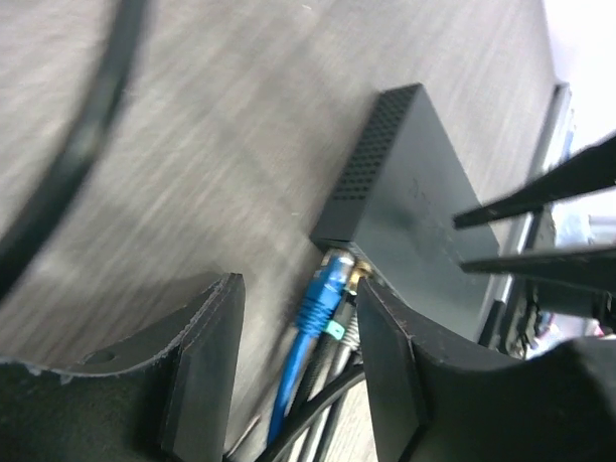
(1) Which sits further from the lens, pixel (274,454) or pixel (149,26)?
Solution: Pixel (274,454).
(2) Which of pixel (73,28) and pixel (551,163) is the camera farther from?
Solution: Pixel (551,163).
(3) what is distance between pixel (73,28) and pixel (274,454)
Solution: 157 millimeters.
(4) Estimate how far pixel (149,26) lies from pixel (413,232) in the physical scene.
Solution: 147 millimeters.
